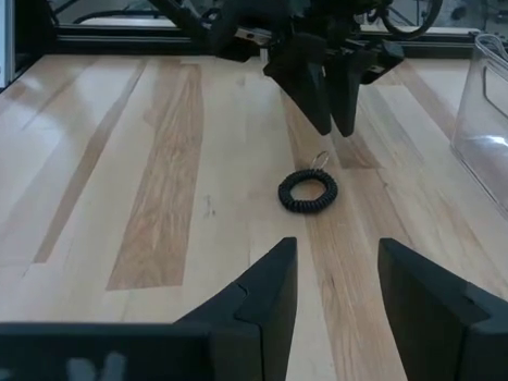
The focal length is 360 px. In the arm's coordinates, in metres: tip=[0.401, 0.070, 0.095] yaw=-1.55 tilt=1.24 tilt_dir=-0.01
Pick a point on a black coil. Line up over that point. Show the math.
Black coil: at (295, 205)
Where the gripper would land: below the image
Gap right in the image ≈ -0.010 m
Gap up in the image ≈ 0.136 m
Image right, in the arm's axes = (cos(yaw), sin(yaw)) = (cos(-1.55), sin(-1.55)) = (0.021, -1.000)
Image up, in the arm's axes = (-sin(yaw), cos(yaw)) = (1.000, 0.021)
Move = gap right * image right + gap up * image up = -0.010 * (0.021, -1.000) + 0.136 * (1.000, 0.021) = (0.136, 0.013) m
New position = tip + move = (0.401, 0.070) + (0.136, 0.013) = (0.537, 0.083) m
Length of the move = sqrt(0.136^2 + 0.013^2) = 0.137 m
Lined up already (within 0.02 m)? 0.137 >= 0.02, so no
